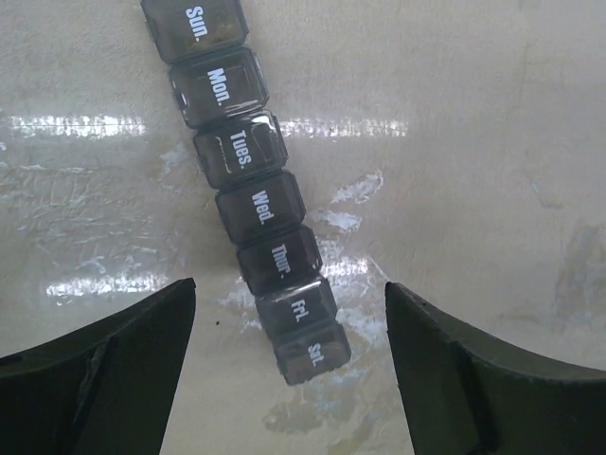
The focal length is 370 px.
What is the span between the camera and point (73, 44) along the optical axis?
167 mm

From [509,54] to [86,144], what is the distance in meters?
0.23

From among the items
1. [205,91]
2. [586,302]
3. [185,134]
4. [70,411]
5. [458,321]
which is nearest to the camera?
[70,411]

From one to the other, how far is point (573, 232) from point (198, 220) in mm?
244

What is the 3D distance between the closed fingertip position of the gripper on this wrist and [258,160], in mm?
64

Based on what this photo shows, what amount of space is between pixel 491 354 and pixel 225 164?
13.3 centimetres

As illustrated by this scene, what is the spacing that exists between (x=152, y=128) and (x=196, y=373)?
137 mm

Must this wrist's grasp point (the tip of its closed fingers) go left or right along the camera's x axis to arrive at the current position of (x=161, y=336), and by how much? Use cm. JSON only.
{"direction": "left", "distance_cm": 3.7}

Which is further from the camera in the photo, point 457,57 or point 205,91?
point 457,57

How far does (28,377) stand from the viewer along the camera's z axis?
6.0 cm

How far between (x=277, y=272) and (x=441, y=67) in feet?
0.47

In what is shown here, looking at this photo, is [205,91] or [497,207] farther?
[497,207]

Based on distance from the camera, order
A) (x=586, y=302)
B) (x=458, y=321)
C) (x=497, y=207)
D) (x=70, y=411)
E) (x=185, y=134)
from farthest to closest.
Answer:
(x=586, y=302) > (x=497, y=207) > (x=185, y=134) > (x=458, y=321) > (x=70, y=411)

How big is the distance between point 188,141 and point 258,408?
16.2 centimetres

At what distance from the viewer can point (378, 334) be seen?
233 mm

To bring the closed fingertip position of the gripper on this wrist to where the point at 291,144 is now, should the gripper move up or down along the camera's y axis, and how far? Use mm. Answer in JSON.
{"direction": "up", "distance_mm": 70}

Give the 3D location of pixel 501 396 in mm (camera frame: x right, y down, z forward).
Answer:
(32, 27, 60)

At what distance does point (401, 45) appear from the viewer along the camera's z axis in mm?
198

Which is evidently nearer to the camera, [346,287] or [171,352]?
[171,352]

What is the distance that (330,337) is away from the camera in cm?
20.0

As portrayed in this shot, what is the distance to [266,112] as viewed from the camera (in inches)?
6.69

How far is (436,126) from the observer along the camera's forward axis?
0.21 metres

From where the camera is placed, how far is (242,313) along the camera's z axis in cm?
21.1

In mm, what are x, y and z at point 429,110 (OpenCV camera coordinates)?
(68, -68, 209)

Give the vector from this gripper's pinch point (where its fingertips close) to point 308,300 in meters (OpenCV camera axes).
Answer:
(0.008, 0.012, 0.044)

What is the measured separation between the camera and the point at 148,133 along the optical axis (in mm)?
181

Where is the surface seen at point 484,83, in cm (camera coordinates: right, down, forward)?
(10.2, -8.5, 21.2)
